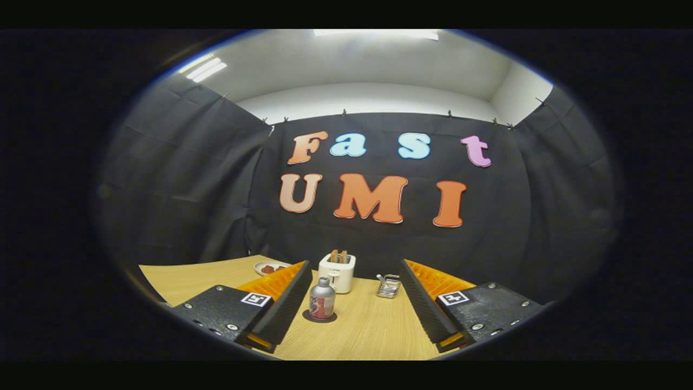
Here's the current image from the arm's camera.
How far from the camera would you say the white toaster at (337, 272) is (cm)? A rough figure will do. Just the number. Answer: 65
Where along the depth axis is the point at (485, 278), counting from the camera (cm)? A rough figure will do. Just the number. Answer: 74
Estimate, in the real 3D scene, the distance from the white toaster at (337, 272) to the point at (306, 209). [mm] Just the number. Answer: 552
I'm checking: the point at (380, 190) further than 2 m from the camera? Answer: no
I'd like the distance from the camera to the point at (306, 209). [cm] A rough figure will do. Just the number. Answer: 108
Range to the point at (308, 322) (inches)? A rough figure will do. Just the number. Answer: 16
